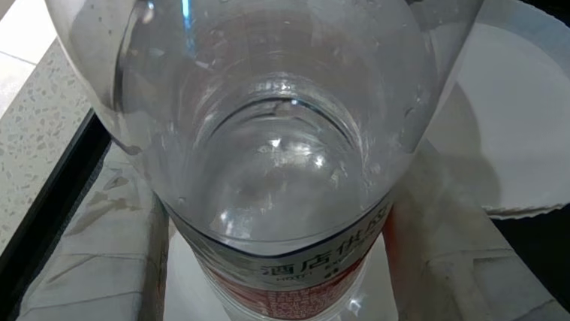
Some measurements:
Give me the depth of the spot at pixel (512, 83). Reply in plain English. -> It's roughly 198mm from the lens.
Check whether the spot at pixel (4, 24) lies at a greater depth than the spot at pixel (453, 152). -> yep
Given the spot at pixel (42, 191) and the spot at pixel (1, 68), return the one farther from the camera. Reply in plain English. -> Probably the spot at pixel (1, 68).
What's the 3D distance the spot at pixel (1, 68) to the spot at pixel (4, 24)? Reply in plain English. -> Roughly 152mm.
